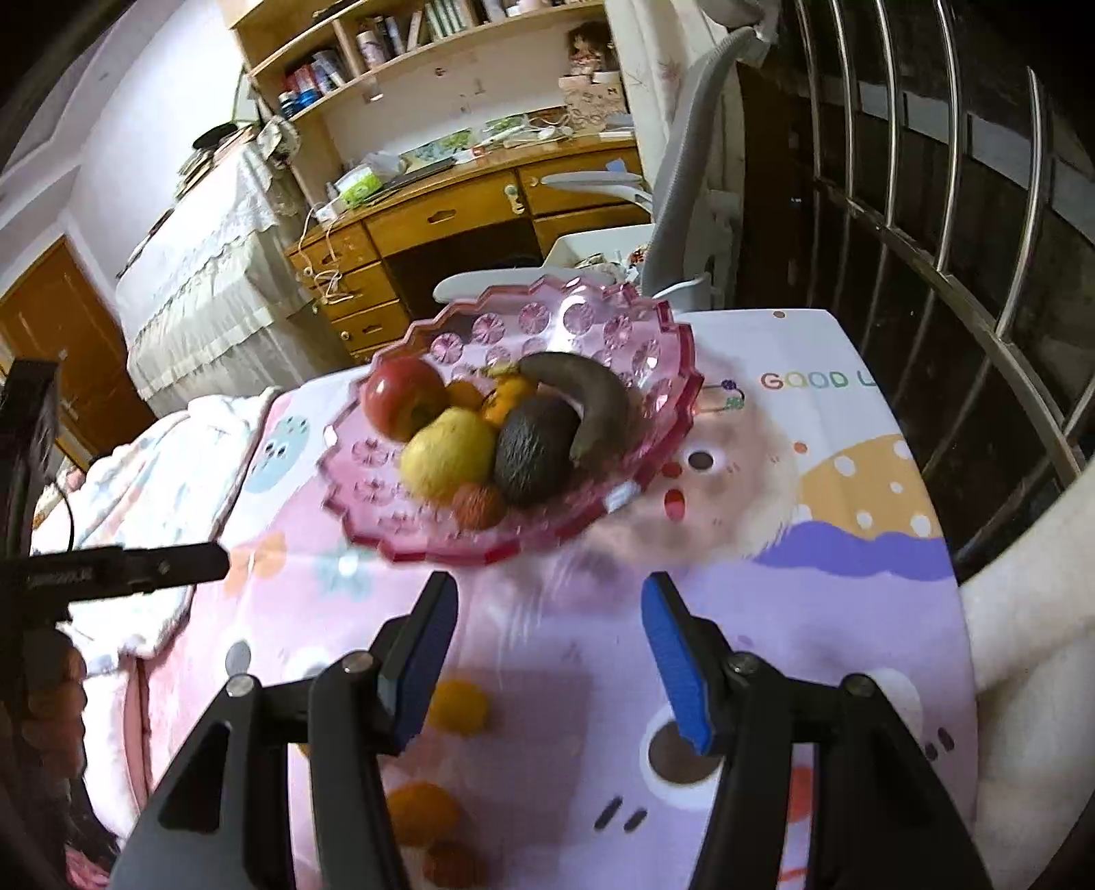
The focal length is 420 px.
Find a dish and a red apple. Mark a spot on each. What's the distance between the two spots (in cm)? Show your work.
Dish: pixel (633, 335), depth ≈ 29.9 cm
Red apple: pixel (404, 397), depth ≈ 27.3 cm
Offset in the image plane ≈ 17.0 cm
Depth offset = 29.9 − 27.3 = 2.6 cm
Distance = √(offset in the image plane² + depth offset²) = √(17.0² + 2.6²) = 17.2 cm
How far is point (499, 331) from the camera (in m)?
0.360
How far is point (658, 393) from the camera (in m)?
0.258
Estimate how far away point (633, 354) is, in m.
0.296
